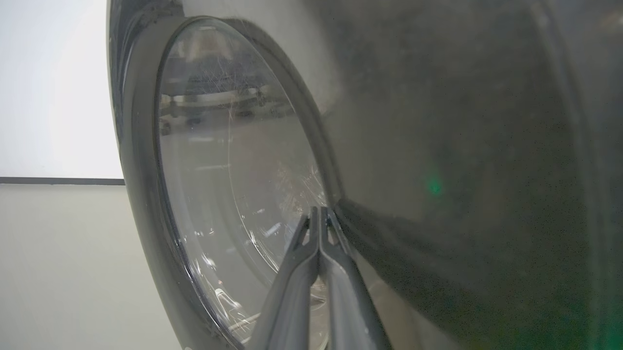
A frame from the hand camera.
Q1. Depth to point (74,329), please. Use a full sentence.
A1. The estimated depth of point (74,329) from the camera is 51.0 centimeters.

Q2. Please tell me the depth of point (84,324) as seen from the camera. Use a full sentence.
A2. The z-distance from the camera to point (84,324) is 52.7 centimeters.

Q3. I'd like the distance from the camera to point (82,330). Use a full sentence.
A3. By my estimate, point (82,330) is 51.2 centimeters from the camera.

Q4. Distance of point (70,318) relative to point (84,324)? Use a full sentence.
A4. The real-world distance between point (84,324) and point (70,318) is approximately 4.8 centimeters.

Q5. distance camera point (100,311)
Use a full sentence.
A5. The z-distance from the camera to point (100,311) is 56.4 centimeters.

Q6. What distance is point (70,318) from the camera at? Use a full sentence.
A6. The range from the camera to point (70,318) is 53.5 centimeters.

